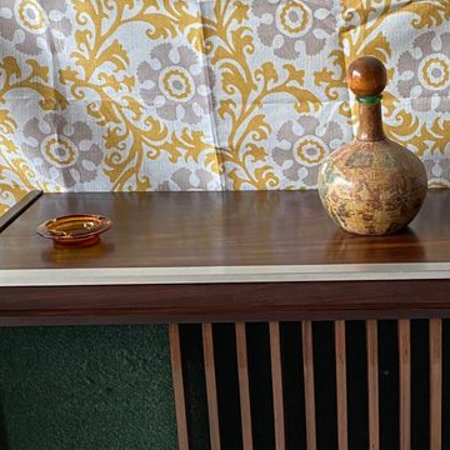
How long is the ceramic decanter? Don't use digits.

twenty-four centimetres

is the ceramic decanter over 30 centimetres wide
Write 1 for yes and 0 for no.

0

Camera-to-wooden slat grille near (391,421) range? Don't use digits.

one hundred eighty-four centimetres

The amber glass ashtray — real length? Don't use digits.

ten centimetres

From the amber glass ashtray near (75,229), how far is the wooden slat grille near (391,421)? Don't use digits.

fifty-one centimetres

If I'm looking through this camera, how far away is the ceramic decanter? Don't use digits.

one hundred seventy-six centimetres

